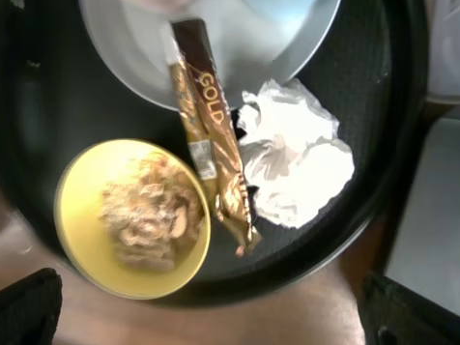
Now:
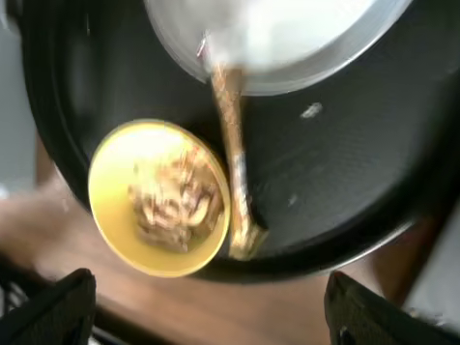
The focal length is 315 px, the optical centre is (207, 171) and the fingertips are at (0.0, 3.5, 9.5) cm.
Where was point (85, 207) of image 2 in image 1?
[52, 247]
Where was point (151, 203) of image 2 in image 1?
[126, 221]
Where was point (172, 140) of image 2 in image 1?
[140, 153]
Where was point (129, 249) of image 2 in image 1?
[110, 275]
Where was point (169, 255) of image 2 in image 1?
[152, 276]
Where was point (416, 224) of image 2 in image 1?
[373, 221]
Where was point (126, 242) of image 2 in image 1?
[105, 268]
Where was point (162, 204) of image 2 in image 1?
[138, 221]
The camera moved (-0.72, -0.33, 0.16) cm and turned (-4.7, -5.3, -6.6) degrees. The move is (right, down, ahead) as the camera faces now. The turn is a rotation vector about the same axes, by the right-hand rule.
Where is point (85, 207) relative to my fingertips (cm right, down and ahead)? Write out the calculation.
In image 1: (52, 247)
Lens distortion: small
Corrected for the turn = (52, 247) rotated by (4.7, 5.3, 6.6) degrees = (83, 202)
Disparity in y = 202 - 207 = -5 px, too small to triangulate
Depth by eye ≈ 30.2 cm
Right of the camera = (x - centre x) · depth / focal length = (85 - 207) · 30.2 / 315 = -11.7 cm
Down from the camera = (y - centre y) · depth / focal length = (207 - 171) · 30.2 / 315 = 3.5 cm
Offset = (right, down, depth) - fingertips = (-11.7, 3.5, 30.2) - (0.0, 3.5, 9.5) = (-11.7, 0.0, 20.7) cm
Between the fingers? no
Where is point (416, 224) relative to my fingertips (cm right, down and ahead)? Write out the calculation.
In image 1: (373, 221)
Lens distortion: small
Corrected for the turn = (373, 221) rotated by (4.7, 5.3, 6.6) degrees = (404, 218)
Disparity in x = 404 - 416 = -12 px
Pixels from centre = 404 - 207 = 197 px
Depth = (focal length · move right - pixels from centre · move ahead) / disparity = (315 · (-0.72) - 197 · 0.16) / (-12) = (-226.8 - 31.52) / (-12) = -258.32 / (-12) = 21.5 cm
Right of the camera ≈ 14.4 cm
Down from the camera ≈ 3.7 cm
Offset = (right, down, depth) - fingertips = (14.4, 3.7, 21.5) - (0.0, 3.5, 9.5) = (14.4, 0.2, 12.0) cm
Between the fingers? no
